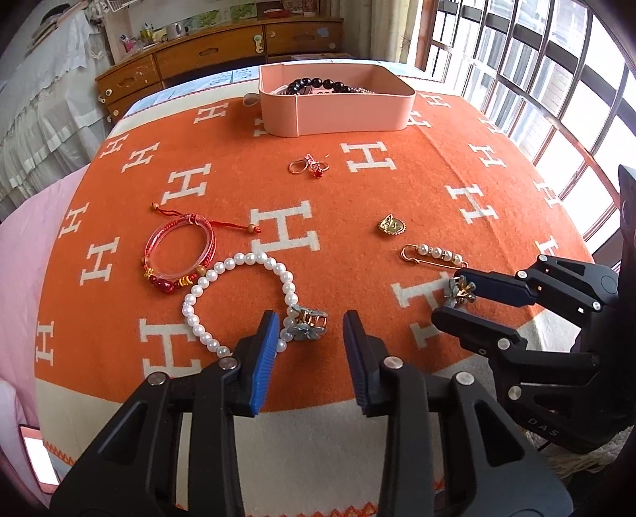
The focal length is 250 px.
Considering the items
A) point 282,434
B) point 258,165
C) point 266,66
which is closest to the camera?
point 282,434

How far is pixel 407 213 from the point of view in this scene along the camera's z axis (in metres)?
0.18

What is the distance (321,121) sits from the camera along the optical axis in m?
0.22

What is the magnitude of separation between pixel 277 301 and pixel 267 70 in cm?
29.8

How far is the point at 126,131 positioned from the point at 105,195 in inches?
6.71

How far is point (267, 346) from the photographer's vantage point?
91mm

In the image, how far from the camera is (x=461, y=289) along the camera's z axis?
0.13 m

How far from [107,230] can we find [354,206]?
231 mm

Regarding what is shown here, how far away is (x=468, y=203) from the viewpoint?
187 millimetres

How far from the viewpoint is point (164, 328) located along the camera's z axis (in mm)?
132

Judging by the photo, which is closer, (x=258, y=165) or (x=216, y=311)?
(x=216, y=311)

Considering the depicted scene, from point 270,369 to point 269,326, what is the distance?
0.063ft

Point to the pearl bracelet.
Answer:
(239, 298)

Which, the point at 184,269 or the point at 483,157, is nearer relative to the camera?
the point at 184,269

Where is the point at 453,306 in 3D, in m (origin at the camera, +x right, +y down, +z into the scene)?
(0.087, 0.035, 0.129)

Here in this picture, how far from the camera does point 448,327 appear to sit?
0.389 feet

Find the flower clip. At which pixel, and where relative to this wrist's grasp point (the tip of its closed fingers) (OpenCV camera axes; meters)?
(305, 323), offset (-0.003, 0.005, -0.003)

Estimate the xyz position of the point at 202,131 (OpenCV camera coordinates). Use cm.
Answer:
(-13.1, -14.2, 25.0)

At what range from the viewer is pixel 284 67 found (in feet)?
0.85
